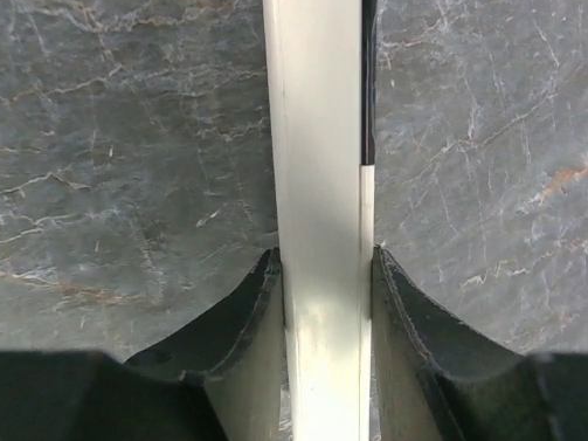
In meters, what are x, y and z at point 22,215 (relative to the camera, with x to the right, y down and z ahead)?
(-0.066, -0.001, 0.128)

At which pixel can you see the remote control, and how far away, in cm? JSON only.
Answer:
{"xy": [318, 153], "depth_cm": 12.1}

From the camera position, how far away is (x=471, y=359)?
0.07 meters

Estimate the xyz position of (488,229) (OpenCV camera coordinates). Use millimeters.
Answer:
(86, 4, 217)

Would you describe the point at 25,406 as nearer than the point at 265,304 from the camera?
Yes

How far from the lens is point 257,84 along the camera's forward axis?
0.14 metres

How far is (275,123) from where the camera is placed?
119mm

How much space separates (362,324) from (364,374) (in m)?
0.02

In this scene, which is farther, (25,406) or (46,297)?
(46,297)

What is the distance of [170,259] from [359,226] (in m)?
0.06

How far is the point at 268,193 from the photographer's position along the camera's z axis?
0.519 ft

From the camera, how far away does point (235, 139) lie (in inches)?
5.78

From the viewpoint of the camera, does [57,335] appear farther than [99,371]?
Yes

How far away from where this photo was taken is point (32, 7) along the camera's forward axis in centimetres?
11.4

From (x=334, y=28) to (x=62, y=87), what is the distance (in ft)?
0.21

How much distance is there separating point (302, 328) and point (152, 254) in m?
0.05

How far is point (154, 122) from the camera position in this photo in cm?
13.5

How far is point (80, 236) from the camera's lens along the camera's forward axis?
13.6 centimetres
